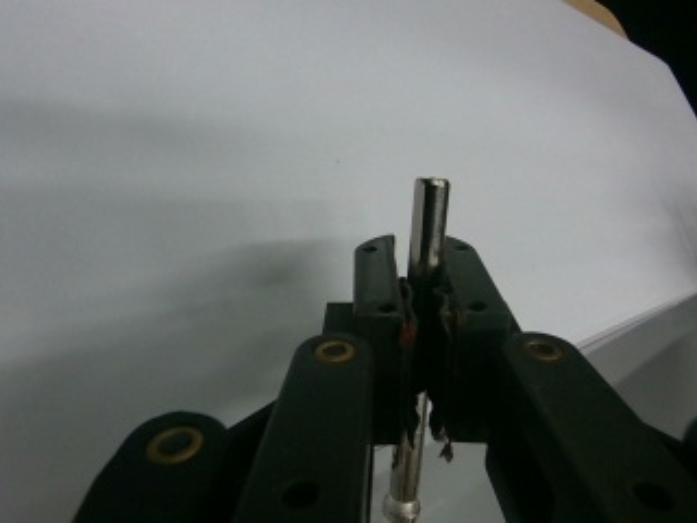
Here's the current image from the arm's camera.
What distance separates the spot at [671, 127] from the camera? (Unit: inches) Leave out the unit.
16.3
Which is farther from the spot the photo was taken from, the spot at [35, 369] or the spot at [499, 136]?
spot at [499, 136]
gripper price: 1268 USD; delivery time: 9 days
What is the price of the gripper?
1268 USD
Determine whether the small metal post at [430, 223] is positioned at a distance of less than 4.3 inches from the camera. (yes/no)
Yes.
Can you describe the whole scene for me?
A black gripper with brass-coloured rings at its joints reaches in from the bottom and holds a shiny metal rod between its jaws. Behind it is a plain white, paper-like surface with soft grey shadows across it. The top right corner is dark, with a bit of tan beside it.
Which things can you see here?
A black gripper, a shiny metal rod and a white surface.
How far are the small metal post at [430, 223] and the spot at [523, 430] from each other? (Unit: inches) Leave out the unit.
1.5
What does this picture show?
A black two-fingered gripper is holding a shiny metal rod above a plain white surface.
